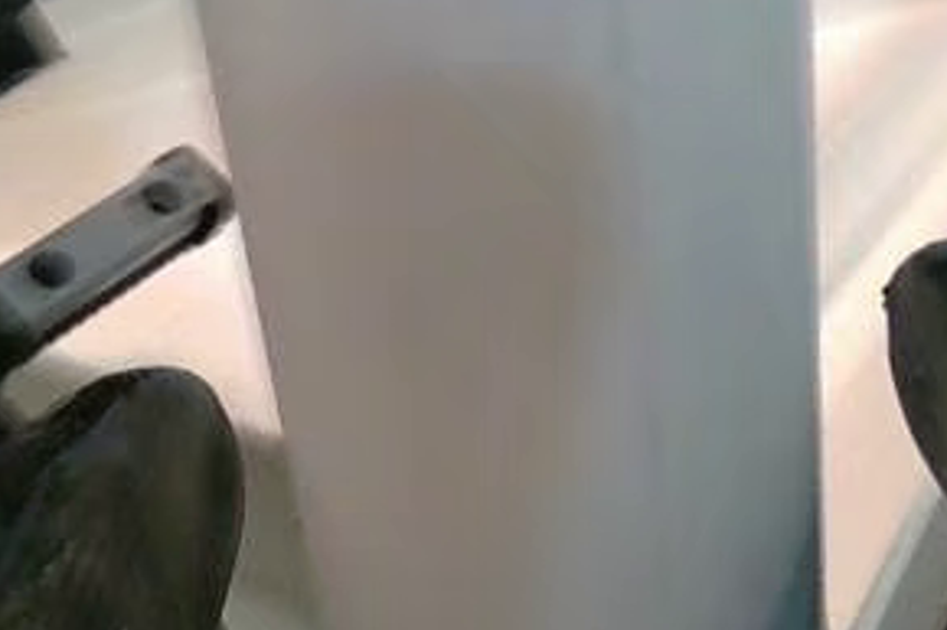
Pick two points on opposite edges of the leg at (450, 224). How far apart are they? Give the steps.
Actual span ≈ 3.8 cm
Edges: (245, 240), (815, 198)
Span in the image = sqrt((815 - 245)^2 + (240 - 198)^2) = 572 px
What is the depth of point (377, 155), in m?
0.081
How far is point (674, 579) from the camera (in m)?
0.091
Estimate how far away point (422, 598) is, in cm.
9.2
